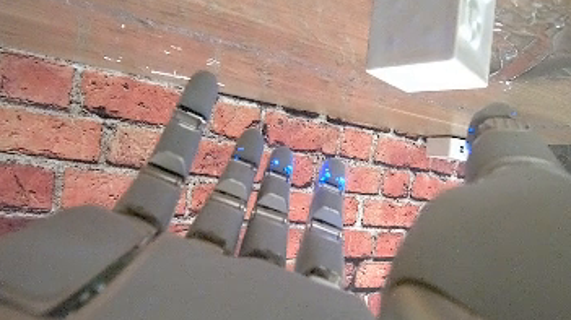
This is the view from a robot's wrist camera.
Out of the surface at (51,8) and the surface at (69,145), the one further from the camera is the surface at (69,145).
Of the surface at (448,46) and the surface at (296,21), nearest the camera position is the surface at (448,46).
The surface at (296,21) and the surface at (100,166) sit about 0.413 meters from each other.
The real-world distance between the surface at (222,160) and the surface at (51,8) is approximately 0.354 meters.
